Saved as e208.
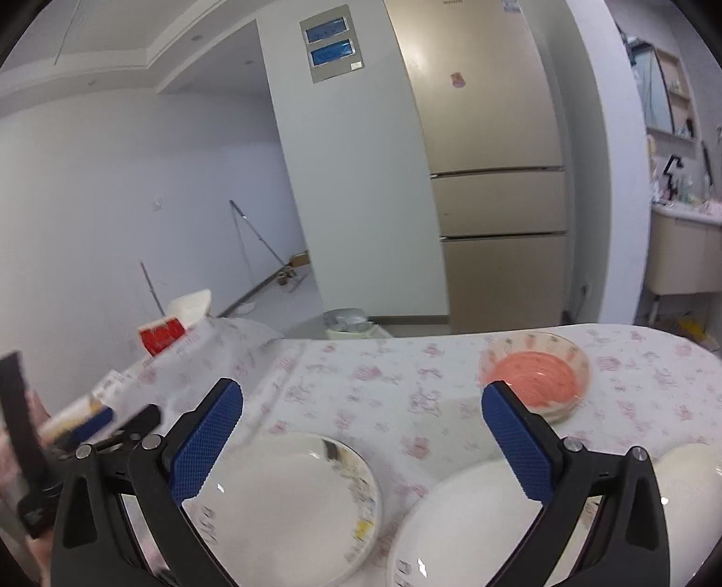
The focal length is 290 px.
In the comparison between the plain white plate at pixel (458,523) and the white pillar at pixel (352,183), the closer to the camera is the plain white plate.
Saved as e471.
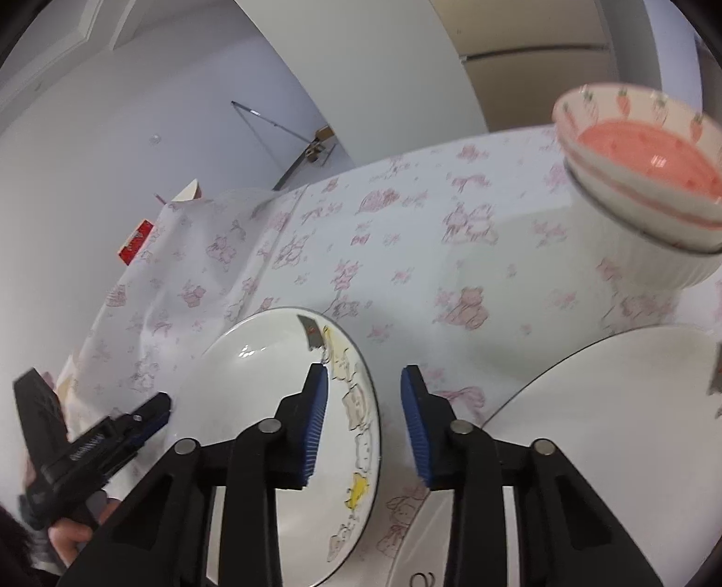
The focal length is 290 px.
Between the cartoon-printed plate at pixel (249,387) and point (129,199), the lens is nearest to the cartoon-printed plate at pixel (249,387).
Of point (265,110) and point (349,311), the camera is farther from point (265,110).
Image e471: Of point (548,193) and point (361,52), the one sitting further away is point (361,52).
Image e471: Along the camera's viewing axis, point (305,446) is 7.0 centimeters out.
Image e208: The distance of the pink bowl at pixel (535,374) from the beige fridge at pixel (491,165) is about 84.6 centimeters.
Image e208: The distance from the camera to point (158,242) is 192.7 centimeters.
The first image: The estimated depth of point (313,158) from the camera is 158.6 centimeters.
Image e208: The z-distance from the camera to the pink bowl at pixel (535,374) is 28.1 centimeters.
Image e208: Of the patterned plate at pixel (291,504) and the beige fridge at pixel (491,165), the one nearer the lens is the patterned plate.
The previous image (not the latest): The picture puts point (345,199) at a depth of 164.8 centimeters.
